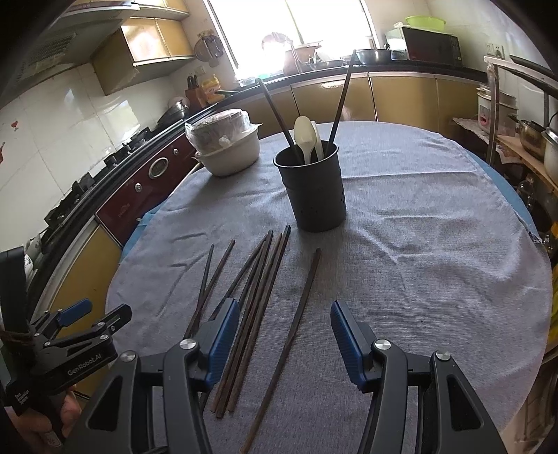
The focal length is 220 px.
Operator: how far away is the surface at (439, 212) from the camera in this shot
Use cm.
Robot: 24 cm
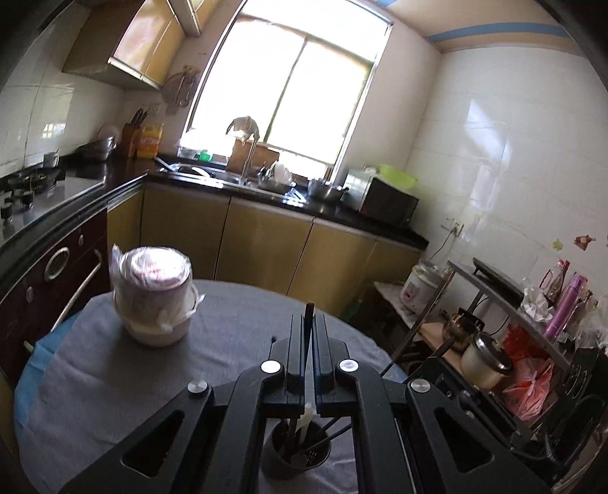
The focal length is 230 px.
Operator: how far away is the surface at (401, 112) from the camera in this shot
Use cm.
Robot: 149 cm
